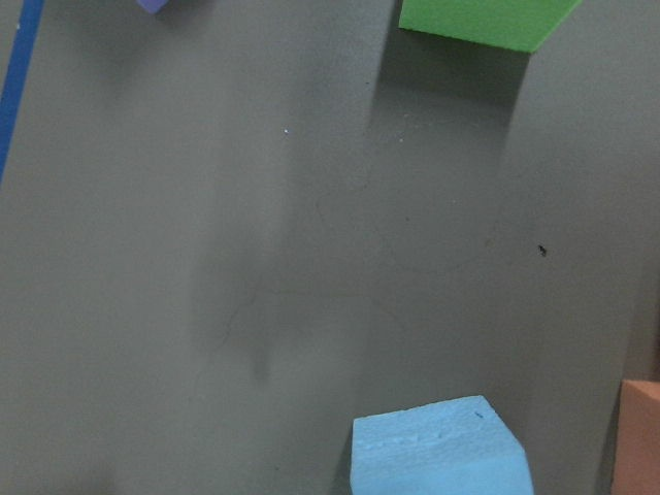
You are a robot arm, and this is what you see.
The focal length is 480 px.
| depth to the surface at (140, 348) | 220 millimetres |
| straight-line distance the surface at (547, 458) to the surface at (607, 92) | 164 millimetres |
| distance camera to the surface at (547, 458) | 211 millimetres |
